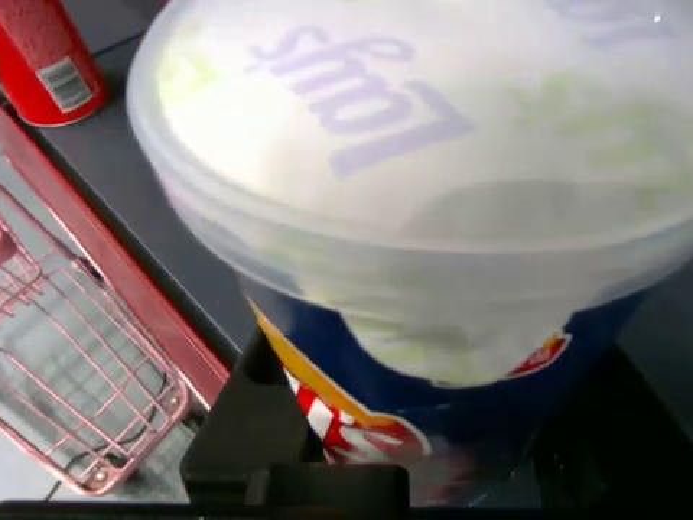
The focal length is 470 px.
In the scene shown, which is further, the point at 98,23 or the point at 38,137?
the point at 98,23

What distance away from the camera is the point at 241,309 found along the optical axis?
0.27 m

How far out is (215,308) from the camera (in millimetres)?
268

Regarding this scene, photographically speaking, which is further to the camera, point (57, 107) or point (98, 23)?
point (98, 23)

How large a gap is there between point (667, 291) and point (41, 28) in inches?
16.41

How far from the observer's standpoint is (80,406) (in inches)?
47.47

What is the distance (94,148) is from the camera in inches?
13.79

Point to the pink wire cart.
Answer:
(19, 360)

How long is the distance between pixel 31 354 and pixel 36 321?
0.09m

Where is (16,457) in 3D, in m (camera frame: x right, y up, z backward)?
(-0.736, -0.443, -1.115)

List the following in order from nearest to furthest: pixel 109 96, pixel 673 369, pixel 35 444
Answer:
1. pixel 673 369
2. pixel 109 96
3. pixel 35 444

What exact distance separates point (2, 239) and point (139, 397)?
0.73 m

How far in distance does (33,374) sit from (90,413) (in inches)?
7.30

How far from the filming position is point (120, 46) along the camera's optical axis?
425mm

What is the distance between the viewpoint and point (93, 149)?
1.146 feet

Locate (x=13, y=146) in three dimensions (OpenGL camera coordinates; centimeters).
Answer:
(-26.0, 8.9, -39.0)

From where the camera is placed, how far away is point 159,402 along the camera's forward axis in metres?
1.19

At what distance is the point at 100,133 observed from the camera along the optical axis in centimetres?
35.9
